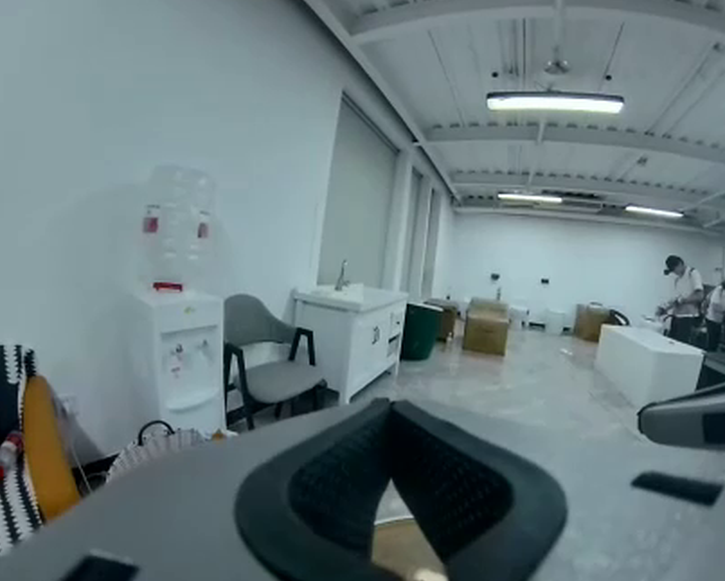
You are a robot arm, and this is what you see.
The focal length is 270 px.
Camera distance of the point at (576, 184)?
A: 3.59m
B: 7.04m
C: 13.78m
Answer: A
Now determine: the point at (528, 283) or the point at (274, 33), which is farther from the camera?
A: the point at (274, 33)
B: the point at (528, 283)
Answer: B
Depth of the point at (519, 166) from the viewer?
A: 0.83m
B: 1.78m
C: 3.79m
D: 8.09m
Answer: C
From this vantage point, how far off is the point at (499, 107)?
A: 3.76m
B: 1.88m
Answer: B
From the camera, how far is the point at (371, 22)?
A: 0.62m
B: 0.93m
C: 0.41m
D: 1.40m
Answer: D
